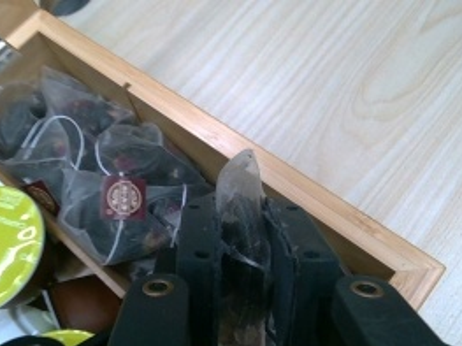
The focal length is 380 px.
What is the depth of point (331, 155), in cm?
23.2
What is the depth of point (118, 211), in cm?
17.0
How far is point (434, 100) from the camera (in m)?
0.24
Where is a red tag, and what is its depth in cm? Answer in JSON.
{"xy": [123, 188], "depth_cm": 17.4}
